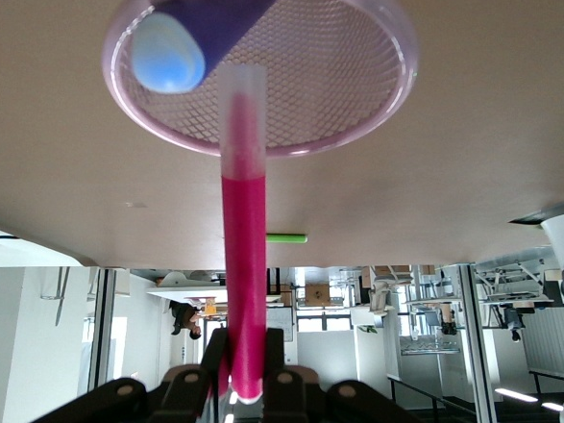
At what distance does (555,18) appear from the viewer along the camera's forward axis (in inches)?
8.60

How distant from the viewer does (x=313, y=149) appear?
0.153 metres

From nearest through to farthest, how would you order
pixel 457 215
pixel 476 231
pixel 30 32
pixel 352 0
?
pixel 352 0
pixel 30 32
pixel 457 215
pixel 476 231

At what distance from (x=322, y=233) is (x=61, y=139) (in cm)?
49.6

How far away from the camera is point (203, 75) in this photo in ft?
0.255

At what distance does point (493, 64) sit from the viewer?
0.838 feet

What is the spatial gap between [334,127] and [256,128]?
4.7 centimetres

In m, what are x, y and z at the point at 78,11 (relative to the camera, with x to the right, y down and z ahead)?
(-0.112, -0.110, 0.201)

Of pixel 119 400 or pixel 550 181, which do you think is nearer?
pixel 119 400

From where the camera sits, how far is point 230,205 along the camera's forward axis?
117 millimetres

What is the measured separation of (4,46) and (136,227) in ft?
1.515

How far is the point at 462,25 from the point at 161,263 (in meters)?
0.995

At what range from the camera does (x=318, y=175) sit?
17.35 inches

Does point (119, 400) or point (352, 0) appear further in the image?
point (119, 400)

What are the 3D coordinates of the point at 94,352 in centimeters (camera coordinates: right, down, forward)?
(-52.5, 39.4, 101.8)

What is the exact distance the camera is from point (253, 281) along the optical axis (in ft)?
0.420

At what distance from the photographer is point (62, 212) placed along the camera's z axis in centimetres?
56.4

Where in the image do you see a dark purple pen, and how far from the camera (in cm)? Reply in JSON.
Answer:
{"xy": [216, 17], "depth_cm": 8.2}
